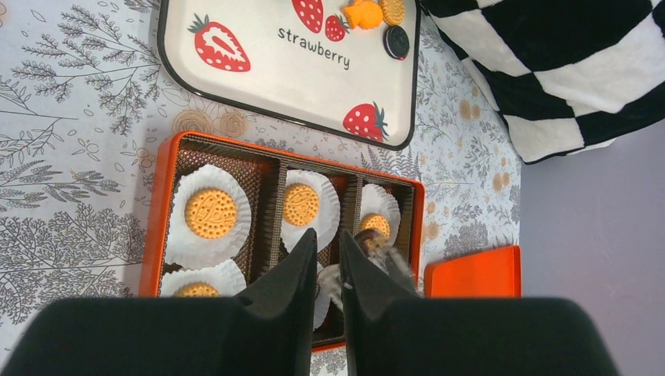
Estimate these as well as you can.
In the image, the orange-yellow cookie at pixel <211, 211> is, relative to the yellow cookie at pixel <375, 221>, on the left.
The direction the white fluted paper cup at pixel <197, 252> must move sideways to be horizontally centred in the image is right.
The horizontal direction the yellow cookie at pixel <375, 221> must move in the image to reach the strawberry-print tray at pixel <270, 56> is left.
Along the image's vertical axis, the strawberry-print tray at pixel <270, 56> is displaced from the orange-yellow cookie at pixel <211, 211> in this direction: up.
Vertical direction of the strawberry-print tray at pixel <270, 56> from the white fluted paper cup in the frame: up
